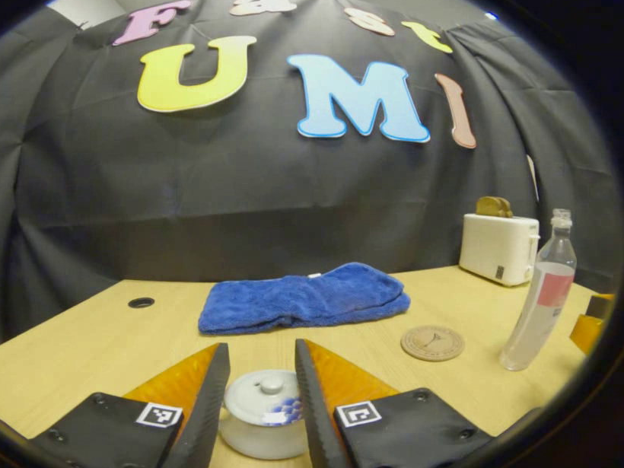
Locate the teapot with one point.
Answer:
[264, 434]

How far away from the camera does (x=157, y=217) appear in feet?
1.61

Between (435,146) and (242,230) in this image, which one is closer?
(242,230)

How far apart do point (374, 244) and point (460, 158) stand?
1.436 ft

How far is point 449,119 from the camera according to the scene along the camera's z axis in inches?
24.55

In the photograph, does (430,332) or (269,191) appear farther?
(269,191)

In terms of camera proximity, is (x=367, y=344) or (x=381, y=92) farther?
(x=381, y=92)

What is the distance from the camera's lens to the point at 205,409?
0.206 feet

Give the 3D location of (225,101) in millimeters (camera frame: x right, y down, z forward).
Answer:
(-197, -382, 500)

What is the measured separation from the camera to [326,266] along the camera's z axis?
61.4 centimetres

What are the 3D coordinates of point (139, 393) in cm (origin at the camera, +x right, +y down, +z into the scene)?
(-6.6, 7.8, 6.1)

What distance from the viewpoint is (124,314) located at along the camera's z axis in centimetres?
32.6

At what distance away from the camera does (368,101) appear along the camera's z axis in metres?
0.58

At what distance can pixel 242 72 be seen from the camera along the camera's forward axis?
491 mm

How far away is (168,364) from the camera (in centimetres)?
21.9

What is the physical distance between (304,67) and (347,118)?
0.22 metres

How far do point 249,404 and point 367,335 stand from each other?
0.25 m

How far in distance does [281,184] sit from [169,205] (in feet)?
0.90

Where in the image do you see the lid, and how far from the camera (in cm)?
(264,396), 10.8 cm
